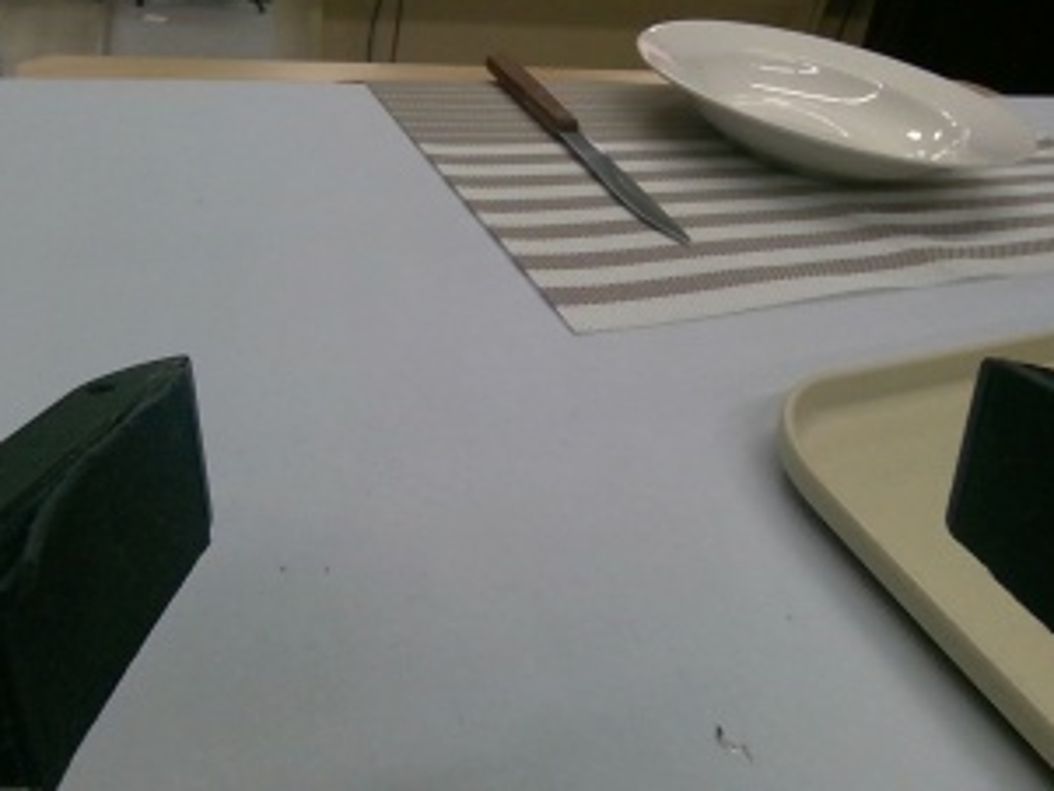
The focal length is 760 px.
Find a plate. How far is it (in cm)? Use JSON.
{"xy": [849, 117], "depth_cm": 45.5}
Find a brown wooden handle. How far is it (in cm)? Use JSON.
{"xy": [527, 89], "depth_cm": 41.0}
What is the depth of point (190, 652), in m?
0.145
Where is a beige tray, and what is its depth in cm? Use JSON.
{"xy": [877, 418], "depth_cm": 22.7}
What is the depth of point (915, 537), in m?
0.193
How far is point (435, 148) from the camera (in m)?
0.348
